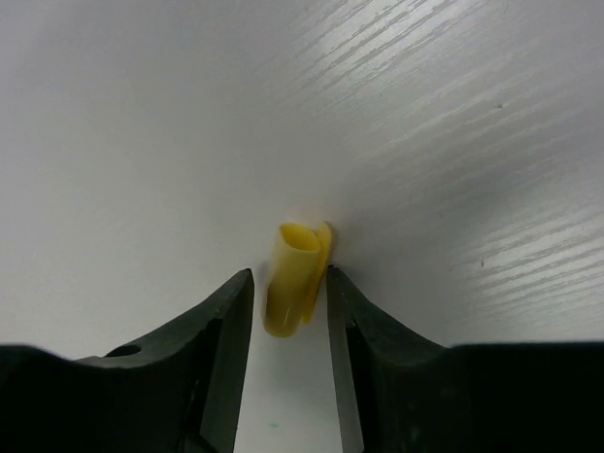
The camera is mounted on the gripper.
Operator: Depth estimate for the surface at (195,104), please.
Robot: Estimated at 14.8 centimeters.
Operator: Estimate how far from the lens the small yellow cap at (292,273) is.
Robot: Roughly 13.8 centimeters from the viewpoint.
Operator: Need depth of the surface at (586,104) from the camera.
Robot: It's roughly 11.4 centimeters from the lens.
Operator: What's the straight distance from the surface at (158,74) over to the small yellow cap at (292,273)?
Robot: Straight line: 9.3 centimeters.
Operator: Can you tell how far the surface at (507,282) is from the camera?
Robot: It's 13.5 centimeters away.
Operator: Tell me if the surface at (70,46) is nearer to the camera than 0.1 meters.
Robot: No.
